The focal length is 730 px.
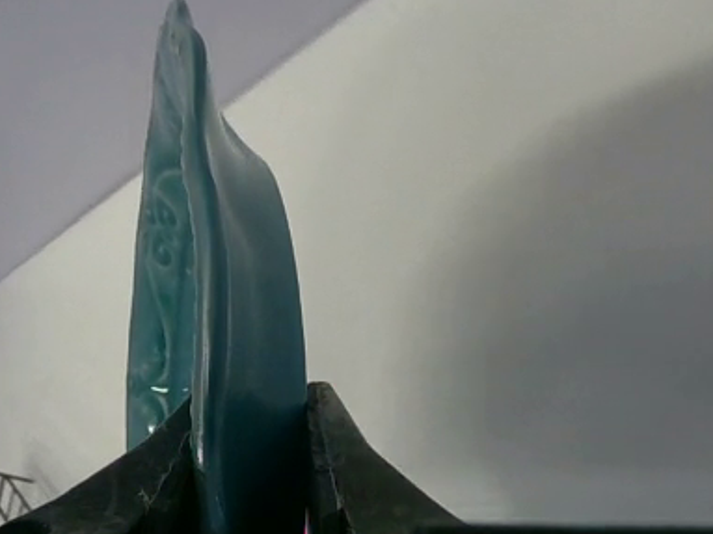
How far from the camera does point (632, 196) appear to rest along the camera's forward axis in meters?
0.27

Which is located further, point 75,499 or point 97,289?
point 97,289

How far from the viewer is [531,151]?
303mm

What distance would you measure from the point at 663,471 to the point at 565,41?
0.548 ft

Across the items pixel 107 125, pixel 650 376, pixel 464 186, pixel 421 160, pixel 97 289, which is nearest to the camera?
pixel 650 376

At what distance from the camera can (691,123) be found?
0.837 ft

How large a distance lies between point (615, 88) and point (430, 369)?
0.13m

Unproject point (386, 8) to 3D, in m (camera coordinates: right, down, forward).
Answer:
(0.015, -0.135, 0.390)

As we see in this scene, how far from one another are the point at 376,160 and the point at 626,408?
0.18 m

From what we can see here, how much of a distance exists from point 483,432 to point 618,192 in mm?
105

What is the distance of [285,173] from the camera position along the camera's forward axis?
17.06 inches

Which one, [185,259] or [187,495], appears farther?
[185,259]

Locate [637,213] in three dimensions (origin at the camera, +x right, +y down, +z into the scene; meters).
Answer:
(0.097, -0.018, 0.263)

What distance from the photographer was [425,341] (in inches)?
12.87

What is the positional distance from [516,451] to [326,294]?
141mm

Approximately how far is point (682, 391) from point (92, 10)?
352 millimetres

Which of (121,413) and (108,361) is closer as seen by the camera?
(121,413)

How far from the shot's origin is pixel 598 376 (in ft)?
0.86

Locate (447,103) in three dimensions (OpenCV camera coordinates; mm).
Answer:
(41, -75, 343)

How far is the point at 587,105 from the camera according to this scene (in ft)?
0.94

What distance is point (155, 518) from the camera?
0.246ft

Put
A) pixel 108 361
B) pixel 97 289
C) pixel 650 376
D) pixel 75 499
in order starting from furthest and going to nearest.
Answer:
pixel 97 289 → pixel 108 361 → pixel 650 376 → pixel 75 499

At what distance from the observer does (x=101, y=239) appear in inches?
25.38
